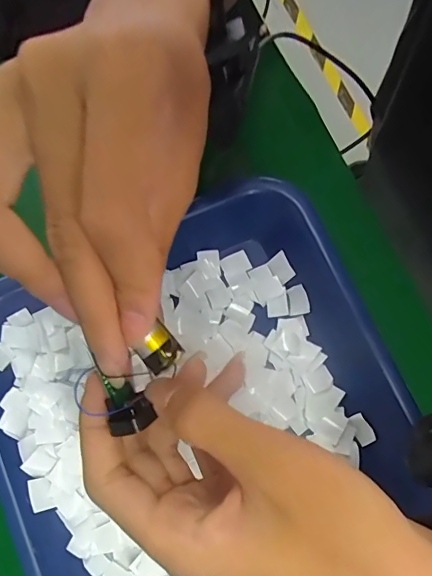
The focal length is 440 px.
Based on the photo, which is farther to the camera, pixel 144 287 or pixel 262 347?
pixel 262 347

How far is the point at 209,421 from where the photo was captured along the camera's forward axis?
14.4 centimetres

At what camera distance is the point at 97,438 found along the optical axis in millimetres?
163

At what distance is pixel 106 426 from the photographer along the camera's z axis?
0.165 meters

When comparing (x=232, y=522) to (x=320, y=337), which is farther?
(x=320, y=337)

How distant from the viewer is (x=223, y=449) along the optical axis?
0.141 m

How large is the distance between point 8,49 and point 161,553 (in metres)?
0.420

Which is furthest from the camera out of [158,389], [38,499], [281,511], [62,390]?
[62,390]

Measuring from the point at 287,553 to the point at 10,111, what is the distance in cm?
16.2

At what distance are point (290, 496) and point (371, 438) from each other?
0.550 ft

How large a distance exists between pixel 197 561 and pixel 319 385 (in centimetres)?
18.2

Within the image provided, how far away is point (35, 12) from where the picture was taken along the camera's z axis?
1.251ft

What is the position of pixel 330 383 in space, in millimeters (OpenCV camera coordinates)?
(76, 66, 301)

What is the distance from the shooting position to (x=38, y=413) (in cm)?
26.5

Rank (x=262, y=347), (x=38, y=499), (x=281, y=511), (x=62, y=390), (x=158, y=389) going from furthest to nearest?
(x=262, y=347), (x=62, y=390), (x=38, y=499), (x=158, y=389), (x=281, y=511)

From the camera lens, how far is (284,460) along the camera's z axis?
0.469 feet

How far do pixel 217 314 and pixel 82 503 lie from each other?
15.4 centimetres

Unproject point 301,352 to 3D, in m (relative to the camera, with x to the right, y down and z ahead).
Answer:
(0.057, 0.046, 0.307)

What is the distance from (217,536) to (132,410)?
0.058 metres

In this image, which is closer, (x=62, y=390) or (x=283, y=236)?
(x=62, y=390)

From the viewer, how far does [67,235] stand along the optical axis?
0.445 feet

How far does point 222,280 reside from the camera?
1.065 feet

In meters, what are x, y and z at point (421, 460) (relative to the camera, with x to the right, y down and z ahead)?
(0.087, 0.074, 0.191)
